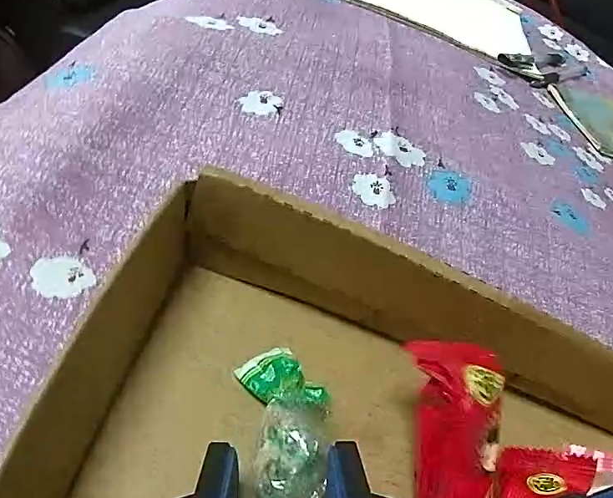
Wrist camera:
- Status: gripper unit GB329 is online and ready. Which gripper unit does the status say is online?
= The status says gripper unit GB329 is online.
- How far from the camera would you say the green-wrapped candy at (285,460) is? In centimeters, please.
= 12.1
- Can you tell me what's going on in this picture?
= Dark gripper fingers are at a clear and green wrapped item in an open cardboard box, with red packets nearby and a purple floral cloth around it.
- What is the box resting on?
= A purple floral tablecloth
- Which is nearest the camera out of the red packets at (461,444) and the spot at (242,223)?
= red packets at (461,444)
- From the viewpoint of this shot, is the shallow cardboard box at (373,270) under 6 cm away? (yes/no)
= No.
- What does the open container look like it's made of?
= It looks like it's made of brown cardboard.
